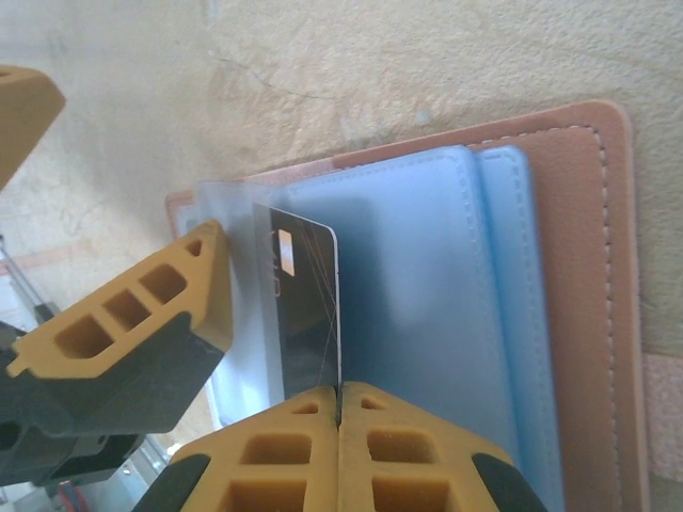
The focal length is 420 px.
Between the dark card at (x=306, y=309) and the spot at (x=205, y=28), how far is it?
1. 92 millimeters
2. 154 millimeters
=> 1
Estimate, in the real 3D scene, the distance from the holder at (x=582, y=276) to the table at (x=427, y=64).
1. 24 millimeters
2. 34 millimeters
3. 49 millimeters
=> 3
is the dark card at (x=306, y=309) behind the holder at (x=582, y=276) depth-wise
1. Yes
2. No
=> 1
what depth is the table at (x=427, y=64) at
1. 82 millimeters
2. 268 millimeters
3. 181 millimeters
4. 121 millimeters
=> 1
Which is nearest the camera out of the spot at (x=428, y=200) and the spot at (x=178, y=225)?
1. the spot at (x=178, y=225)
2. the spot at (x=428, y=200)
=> 2
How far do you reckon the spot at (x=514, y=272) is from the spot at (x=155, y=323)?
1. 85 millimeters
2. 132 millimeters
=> 1
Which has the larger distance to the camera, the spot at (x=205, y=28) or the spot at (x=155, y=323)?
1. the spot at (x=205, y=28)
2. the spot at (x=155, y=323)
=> 1
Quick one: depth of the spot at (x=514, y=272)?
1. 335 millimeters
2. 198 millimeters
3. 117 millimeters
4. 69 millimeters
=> 4
